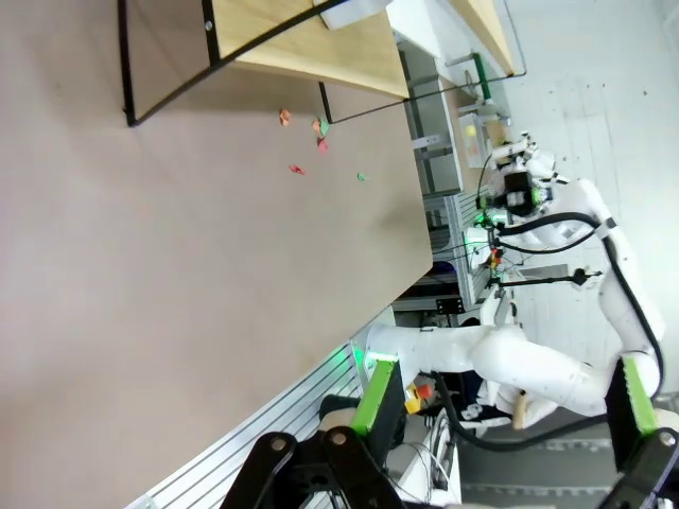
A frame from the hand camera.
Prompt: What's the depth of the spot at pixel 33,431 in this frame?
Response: Relative to the camera, the spot at pixel 33,431 sits at a depth of 24.6 cm.

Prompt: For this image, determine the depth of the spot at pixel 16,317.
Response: Looking through the camera, the spot at pixel 16,317 is about 25.1 cm away.

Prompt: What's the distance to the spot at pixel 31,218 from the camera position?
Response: The spot at pixel 31,218 has a depth from the camera of 27.4 cm.

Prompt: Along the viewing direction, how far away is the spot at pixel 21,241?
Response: Seen from the camera, the spot at pixel 21,241 lies at a depth of 26.2 cm.

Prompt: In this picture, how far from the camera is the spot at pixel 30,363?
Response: From where the picture was taken, the spot at pixel 30,363 is about 26.0 cm away.

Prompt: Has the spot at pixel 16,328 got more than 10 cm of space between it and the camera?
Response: yep

